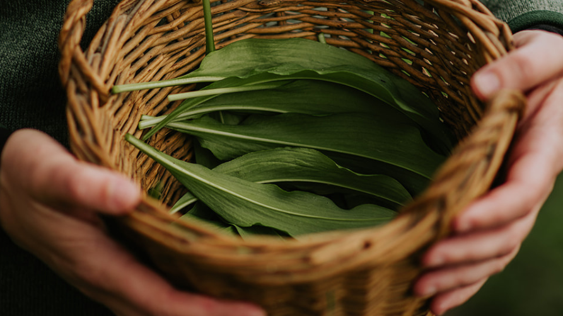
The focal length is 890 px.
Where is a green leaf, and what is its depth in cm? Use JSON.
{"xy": [306, 66], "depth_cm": 55.2}
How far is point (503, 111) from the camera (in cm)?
42.1
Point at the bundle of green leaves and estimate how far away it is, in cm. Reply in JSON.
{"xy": [297, 138], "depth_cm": 55.0}
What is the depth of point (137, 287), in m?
0.425
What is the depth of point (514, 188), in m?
0.418
